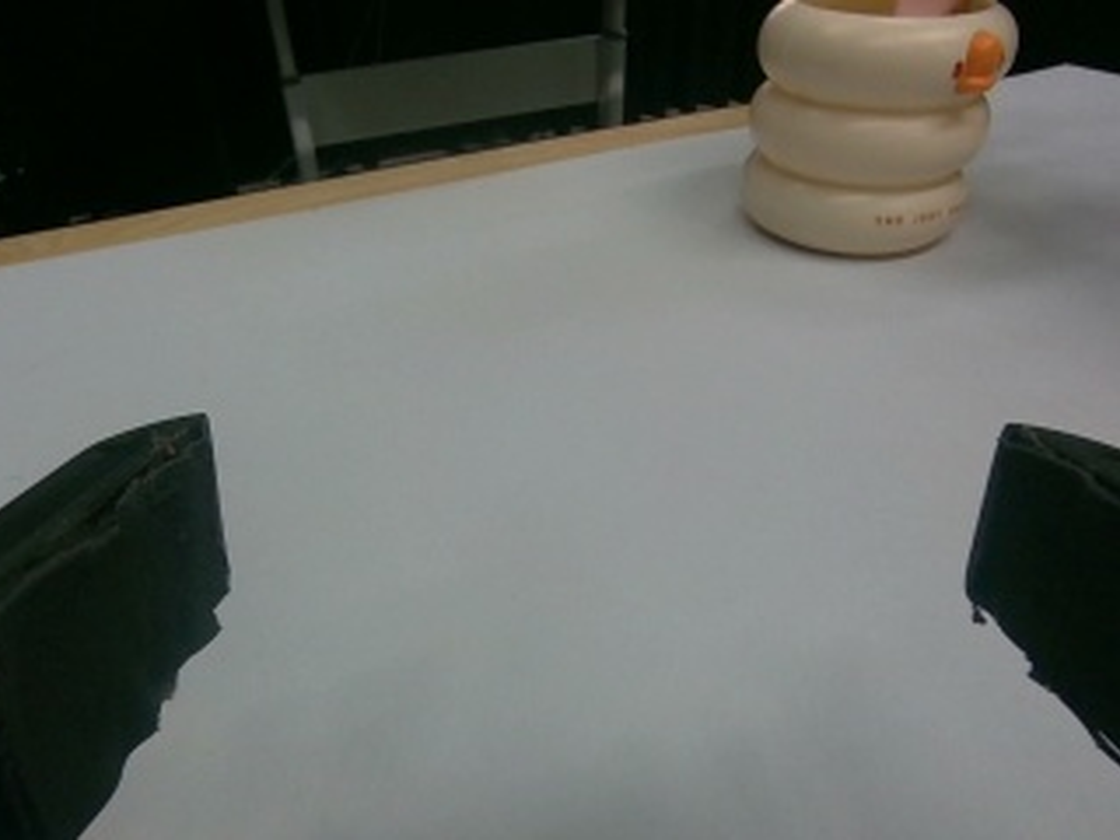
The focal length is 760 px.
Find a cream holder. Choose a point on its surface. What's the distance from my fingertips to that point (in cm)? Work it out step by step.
Where the fingertips would meet: at (589, 471), depth ≈ 11.4 cm
Cream holder: at (873, 134), depth ≈ 31.1 cm
Forward = object depth - fingertip depth = 31.1 - 11.4 = 19.7 cm
Right of the fingertips ≈ 13.4 cm
Down from the fingertips ≈ -12.5 cm
Distance = √(forward² + right² + down²) = √(19.7² + 13.4² + (-12.5)²) = 26.9 cm
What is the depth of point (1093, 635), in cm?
7.4
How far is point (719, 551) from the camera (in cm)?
21.2
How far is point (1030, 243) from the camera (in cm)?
35.5
